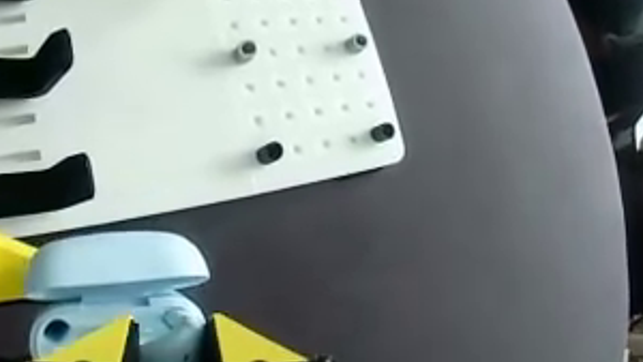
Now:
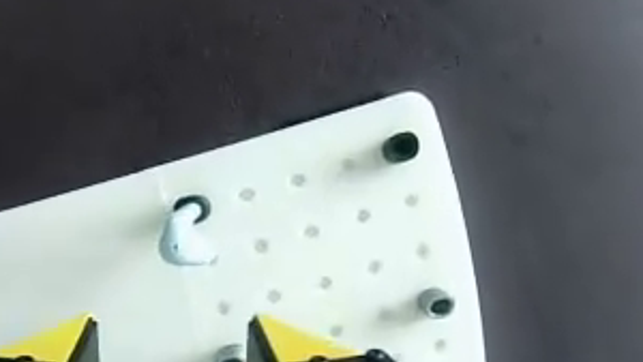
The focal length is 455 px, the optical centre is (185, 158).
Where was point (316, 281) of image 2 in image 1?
[287, 20]
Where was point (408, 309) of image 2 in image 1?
[339, 47]
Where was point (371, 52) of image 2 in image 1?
out of view
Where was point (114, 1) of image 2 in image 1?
out of view
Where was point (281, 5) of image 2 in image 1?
out of view
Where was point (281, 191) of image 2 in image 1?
out of view
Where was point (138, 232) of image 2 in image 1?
out of view
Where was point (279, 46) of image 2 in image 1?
out of view
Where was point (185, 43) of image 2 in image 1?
out of view
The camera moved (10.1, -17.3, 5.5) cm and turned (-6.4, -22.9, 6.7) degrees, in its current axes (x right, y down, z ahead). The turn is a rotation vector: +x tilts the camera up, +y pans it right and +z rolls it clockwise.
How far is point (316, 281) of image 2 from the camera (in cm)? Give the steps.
Same point in image 1: (287, 20)
Lens distortion: too large to triangulate
Depth ≈ 16.0 cm
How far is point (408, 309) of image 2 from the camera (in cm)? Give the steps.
Same point in image 1: (339, 47)
Lens distortion: too large to triangulate
Depth ≈ 15.2 cm
